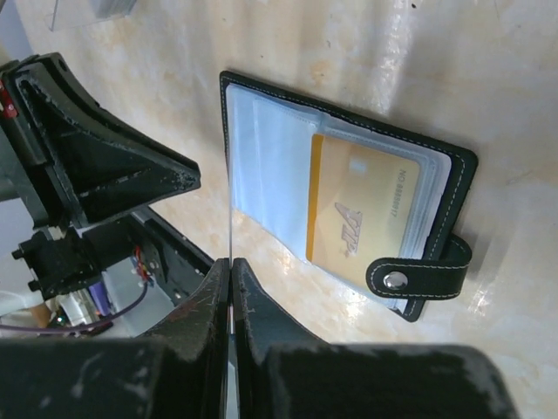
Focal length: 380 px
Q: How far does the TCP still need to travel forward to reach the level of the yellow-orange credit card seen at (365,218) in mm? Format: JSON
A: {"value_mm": 38}
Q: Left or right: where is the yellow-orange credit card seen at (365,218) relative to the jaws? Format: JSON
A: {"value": "right"}
